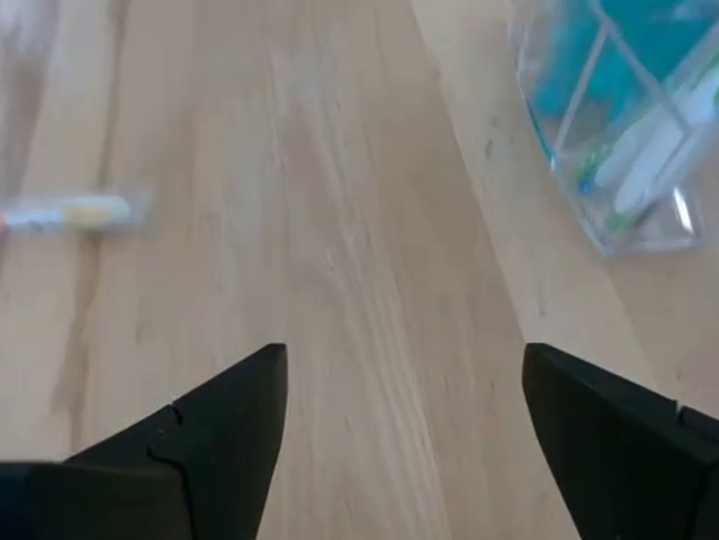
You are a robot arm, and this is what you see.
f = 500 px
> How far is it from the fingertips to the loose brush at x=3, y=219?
Around 24.3cm
